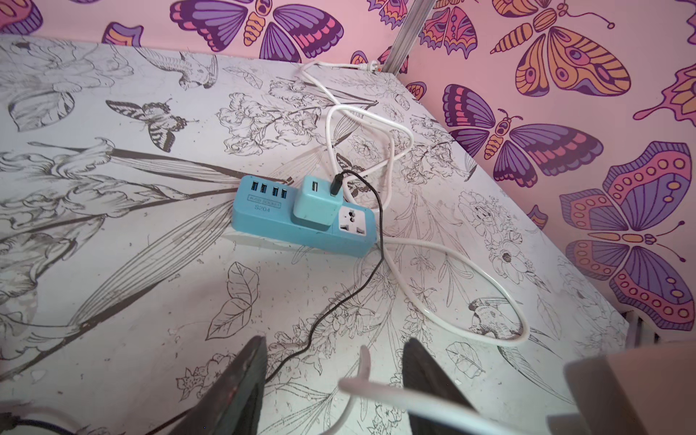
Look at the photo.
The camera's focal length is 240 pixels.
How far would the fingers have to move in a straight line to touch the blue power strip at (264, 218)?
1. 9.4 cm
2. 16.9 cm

2

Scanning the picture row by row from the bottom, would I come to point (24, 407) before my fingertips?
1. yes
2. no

1

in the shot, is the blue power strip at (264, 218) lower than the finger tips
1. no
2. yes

1

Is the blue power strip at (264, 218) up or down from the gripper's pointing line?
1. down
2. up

1

